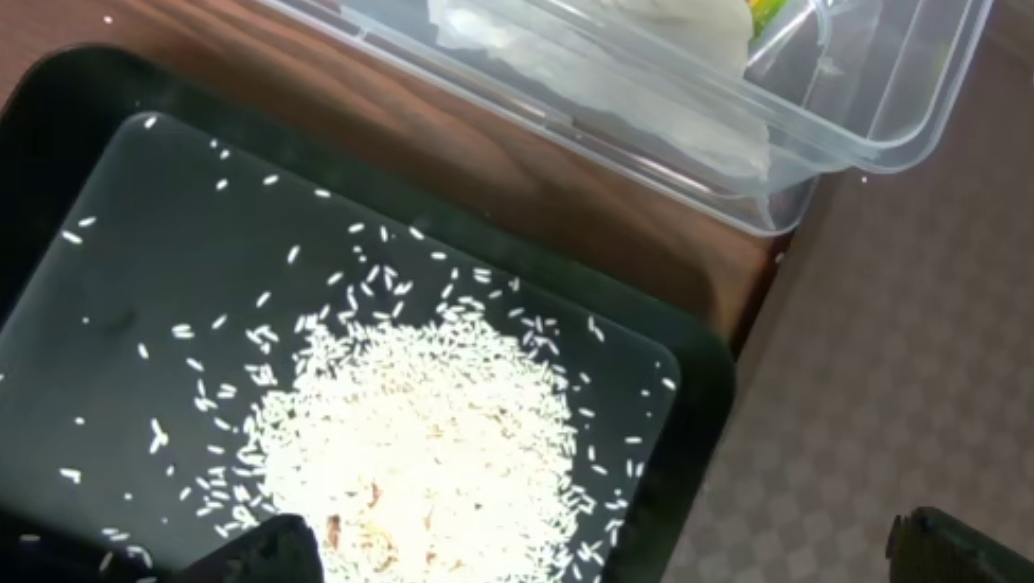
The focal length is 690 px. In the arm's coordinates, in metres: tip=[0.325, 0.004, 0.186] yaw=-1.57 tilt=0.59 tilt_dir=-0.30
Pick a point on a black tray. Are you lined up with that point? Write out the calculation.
Black tray: at (102, 113)
Going straight down, the gripper lands at: (504, 434)
Offset right in the picture ≈ -0.156 m
Offset up in the picture ≈ 0.121 m
Picture right, in the arm's axes = (cos(yaw), sin(yaw)) = (cos(-1.57), sin(-1.57)) = (0.001, -1.000)
Picture up, in the arm's axes = (-sin(yaw), cos(yaw)) = (1.000, 0.001)
Move = offset right · picture right + offset up · picture up = -0.156 · (0.001, -1.000) + 0.121 · (1.000, 0.001) = (0.121, 0.156) m
Target = tip + move = (0.325, 0.004) + (0.121, 0.156) = (0.446, 0.160) m
Distance to move = √(0.121² + 0.156²) = 0.197 m
Lined up (within 0.02 m)? 0.197 ≥ 0.02, so no
